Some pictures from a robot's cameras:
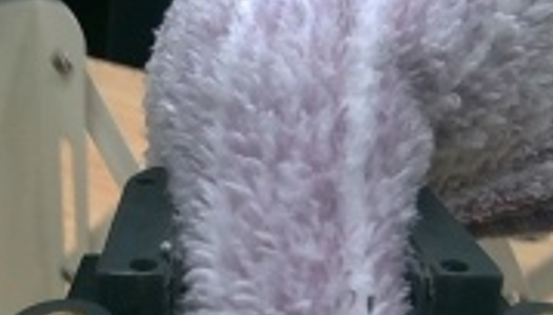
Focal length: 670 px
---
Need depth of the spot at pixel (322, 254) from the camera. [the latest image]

0.079 m

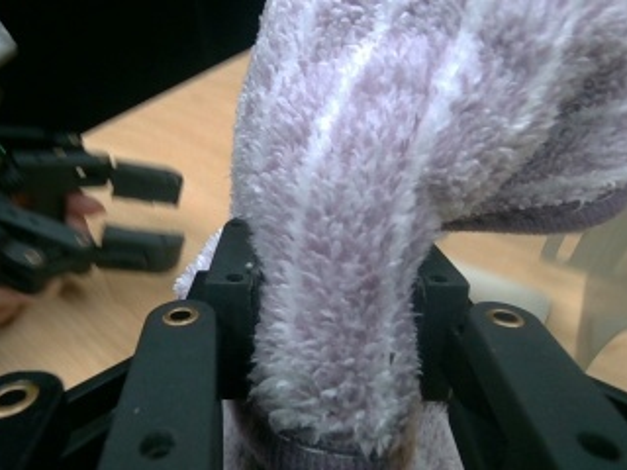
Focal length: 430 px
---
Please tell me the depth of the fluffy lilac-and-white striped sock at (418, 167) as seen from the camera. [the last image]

0.079 m

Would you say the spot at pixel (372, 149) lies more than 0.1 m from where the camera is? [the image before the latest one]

no

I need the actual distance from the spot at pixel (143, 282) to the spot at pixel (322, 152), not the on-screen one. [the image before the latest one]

0.026 m

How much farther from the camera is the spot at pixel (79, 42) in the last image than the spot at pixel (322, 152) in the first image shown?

0.930 m

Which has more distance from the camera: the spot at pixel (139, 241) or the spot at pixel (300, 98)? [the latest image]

the spot at pixel (139, 241)

